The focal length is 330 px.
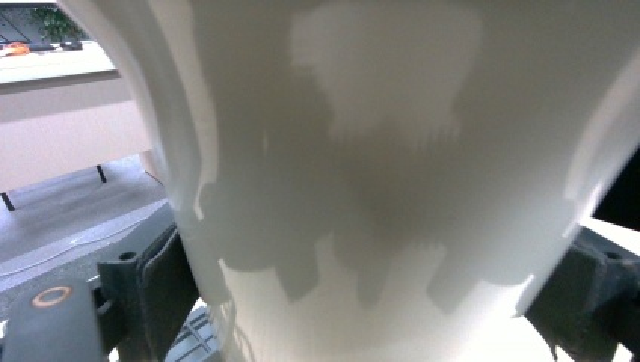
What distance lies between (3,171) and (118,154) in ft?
1.205

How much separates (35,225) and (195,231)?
203.4 centimetres

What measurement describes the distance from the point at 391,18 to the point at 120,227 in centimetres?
181.2

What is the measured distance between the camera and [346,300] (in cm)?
6.0

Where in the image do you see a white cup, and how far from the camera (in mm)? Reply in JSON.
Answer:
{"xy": [363, 151], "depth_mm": 45}

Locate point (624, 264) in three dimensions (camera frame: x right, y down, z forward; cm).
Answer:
(5.7, 1.6, 6.1)

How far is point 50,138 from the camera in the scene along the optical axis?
1.223 meters

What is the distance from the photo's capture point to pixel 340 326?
64 millimetres

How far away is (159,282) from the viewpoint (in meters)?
0.068

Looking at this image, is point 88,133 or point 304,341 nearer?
point 304,341

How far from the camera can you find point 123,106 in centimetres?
136.6

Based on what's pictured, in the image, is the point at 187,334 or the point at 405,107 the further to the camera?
the point at 187,334

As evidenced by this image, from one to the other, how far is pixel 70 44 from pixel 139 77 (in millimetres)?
1673

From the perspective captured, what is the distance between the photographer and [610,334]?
0.066 m

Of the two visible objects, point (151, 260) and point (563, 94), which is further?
point (151, 260)

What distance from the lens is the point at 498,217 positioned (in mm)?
51

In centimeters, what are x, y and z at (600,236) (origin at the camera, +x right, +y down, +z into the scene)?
(6.0, 1.2, 6.9)

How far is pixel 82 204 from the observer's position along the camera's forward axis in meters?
1.730
